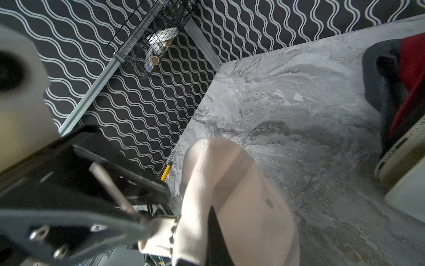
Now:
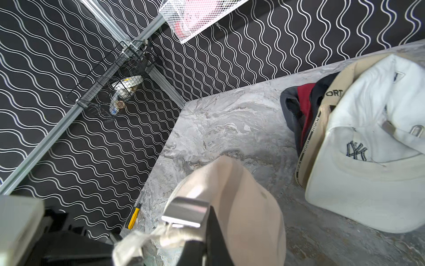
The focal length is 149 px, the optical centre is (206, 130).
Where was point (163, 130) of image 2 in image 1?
[196, 93]
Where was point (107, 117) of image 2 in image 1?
[142, 74]
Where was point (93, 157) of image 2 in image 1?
[130, 113]
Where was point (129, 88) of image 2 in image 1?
[164, 42]
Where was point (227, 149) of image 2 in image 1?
[268, 121]
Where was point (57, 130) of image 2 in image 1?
[99, 83]
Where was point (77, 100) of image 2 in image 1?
[114, 54]
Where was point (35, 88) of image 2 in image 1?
[77, 39]
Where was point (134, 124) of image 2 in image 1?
[167, 84]
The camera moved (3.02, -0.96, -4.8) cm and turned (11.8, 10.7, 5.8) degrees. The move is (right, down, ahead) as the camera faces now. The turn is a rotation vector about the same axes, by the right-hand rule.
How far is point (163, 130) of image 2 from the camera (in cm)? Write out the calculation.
Same point in image 1: (196, 93)
Lens distortion: small
Without the rotation = (196, 93) rotated by (-11.8, -10.7, -5.8) degrees = (166, 126)
Shift in y = 126 - 130 = -4 px, too small to triangulate
Depth by eye ~ 92.6 cm
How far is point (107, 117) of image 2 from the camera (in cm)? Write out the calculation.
Same point in image 1: (142, 74)
Lens distortion: small
Without the rotation = (142, 74) rotated by (-11.8, -10.7, -5.8) degrees = (106, 111)
Shift in y = 111 - 117 = -6 px, too small to triangulate
Depth by eye ~ 69.0 cm
